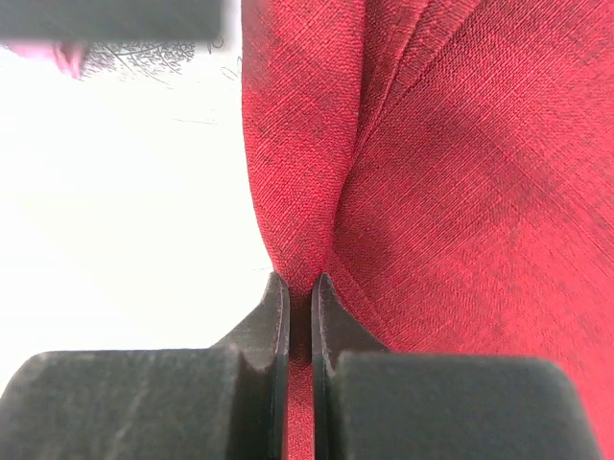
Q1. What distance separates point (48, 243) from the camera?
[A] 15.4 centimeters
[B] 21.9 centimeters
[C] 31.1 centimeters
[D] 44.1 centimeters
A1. [B]

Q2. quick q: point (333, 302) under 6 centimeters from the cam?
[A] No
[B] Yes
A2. [A]

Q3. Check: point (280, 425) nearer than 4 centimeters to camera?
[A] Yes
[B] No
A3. [B]

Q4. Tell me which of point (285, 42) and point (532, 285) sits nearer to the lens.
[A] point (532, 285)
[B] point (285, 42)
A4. [B]

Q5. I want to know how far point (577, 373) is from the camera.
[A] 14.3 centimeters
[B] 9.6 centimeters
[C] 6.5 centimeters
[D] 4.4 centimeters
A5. [A]

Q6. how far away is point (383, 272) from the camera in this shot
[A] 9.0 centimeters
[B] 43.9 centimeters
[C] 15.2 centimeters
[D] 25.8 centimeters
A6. [C]

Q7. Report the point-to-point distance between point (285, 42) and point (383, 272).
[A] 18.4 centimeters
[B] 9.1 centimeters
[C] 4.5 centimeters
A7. [B]

